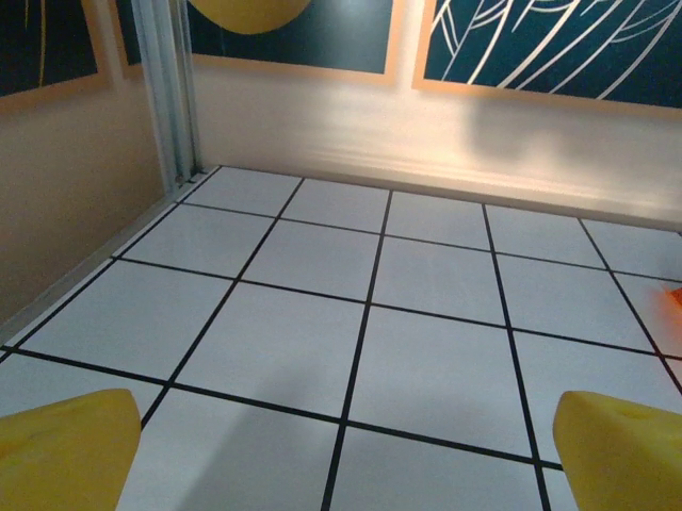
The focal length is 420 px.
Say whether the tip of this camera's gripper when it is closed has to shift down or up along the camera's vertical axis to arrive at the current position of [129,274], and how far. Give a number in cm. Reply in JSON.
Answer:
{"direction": "up", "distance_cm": 2.2}

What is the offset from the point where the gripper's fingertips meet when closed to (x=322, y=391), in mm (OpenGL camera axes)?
(-11, -42, -146)

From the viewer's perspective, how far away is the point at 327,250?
36.0 cm

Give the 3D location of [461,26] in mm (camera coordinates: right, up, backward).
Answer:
(118, 224, -403)

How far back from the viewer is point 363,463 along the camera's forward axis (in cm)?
20.5

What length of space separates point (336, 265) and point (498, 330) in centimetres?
13.1

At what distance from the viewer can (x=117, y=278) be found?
310 mm

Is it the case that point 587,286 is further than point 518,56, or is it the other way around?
point 518,56

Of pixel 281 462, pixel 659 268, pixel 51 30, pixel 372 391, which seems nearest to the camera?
pixel 281 462

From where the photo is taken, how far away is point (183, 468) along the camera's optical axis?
196 millimetres

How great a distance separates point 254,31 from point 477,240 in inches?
12.36

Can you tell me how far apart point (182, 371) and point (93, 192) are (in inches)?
9.11

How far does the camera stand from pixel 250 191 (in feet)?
1.46

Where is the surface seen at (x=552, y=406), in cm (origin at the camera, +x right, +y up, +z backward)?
(12.3, -8.5, -24.1)

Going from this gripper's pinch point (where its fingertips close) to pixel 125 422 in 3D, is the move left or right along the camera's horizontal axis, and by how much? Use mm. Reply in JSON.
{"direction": "left", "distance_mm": 47}

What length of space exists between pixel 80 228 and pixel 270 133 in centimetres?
22.6

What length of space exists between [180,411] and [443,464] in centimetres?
13.8

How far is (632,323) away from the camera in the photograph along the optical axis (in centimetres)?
30.7

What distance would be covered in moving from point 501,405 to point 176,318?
0.686 feet

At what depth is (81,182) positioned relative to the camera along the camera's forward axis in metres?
0.37

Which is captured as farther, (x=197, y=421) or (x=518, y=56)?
(x=518, y=56)

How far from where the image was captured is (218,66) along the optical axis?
46.2 centimetres

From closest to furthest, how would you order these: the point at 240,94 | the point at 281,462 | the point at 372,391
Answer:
the point at 281,462 < the point at 372,391 < the point at 240,94

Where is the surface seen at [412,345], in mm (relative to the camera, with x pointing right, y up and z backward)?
(48, -57, -274)

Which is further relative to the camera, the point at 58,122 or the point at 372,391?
the point at 58,122

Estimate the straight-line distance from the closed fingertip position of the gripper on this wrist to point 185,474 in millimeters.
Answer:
141

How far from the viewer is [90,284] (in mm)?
304
